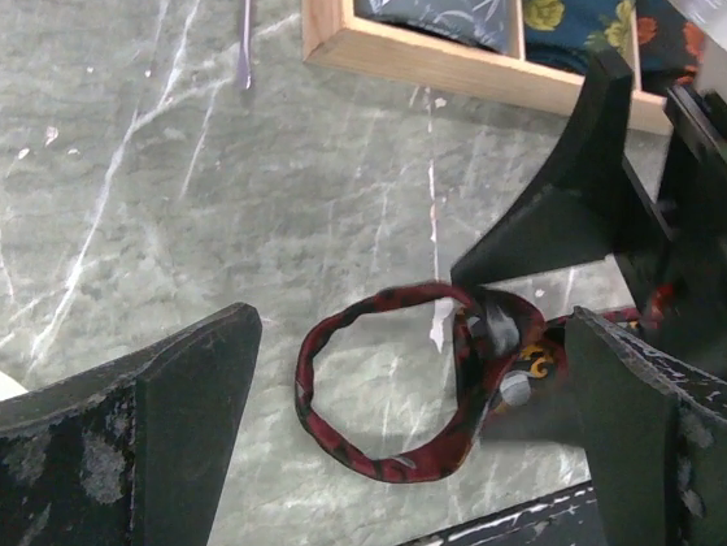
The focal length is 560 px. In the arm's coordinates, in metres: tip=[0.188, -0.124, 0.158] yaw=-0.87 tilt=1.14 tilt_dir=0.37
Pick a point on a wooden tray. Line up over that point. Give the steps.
Wooden tray: at (355, 44)
Where the gripper would land: (239, 321)
Error right in the picture ≈ 0.037 m
Error up in the picture ≈ 0.137 m
Picture right, in the arm's axes = (cos(yaw), sin(yaw)) = (cos(-0.87), sin(-0.87)) = (0.645, -0.764)
Picture up, in the arm's axes = (-sin(yaw), cos(yaw)) = (0.764, 0.645)
Move = error right · picture right + error up · picture up = 0.037 · (0.645, -0.764) + 0.137 · (0.764, 0.645) = (0.129, 0.060) m
Target = tip + move = (0.188, -0.124) + (0.129, 0.060) = (0.317, -0.064) m
Distance to move = √(0.129² + 0.060²) = 0.142 m
Lined up already (within 0.02 m)? 0.142 ≥ 0.02, so no
